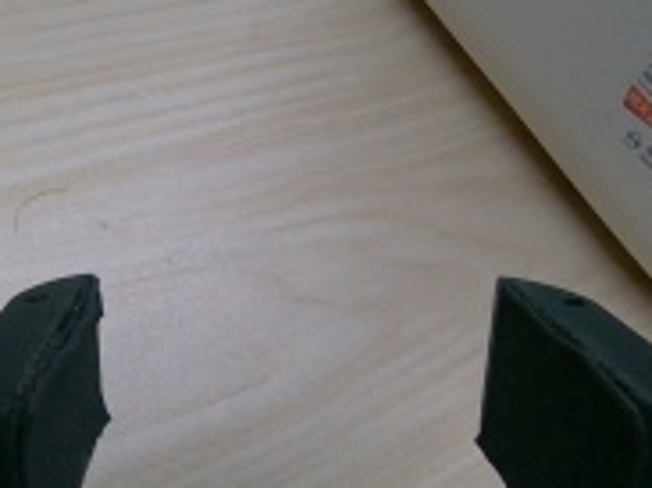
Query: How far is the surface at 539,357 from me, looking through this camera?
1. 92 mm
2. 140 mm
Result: 1
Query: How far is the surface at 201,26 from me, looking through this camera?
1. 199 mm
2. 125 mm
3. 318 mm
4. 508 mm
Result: 1
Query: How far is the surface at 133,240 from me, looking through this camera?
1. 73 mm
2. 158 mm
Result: 2
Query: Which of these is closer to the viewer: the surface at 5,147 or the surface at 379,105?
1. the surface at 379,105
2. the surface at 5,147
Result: 2
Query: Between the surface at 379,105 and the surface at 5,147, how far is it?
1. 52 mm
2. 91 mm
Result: 2
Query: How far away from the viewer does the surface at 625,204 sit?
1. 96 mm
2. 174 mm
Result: 2
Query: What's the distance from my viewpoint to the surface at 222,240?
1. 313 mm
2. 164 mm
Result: 2
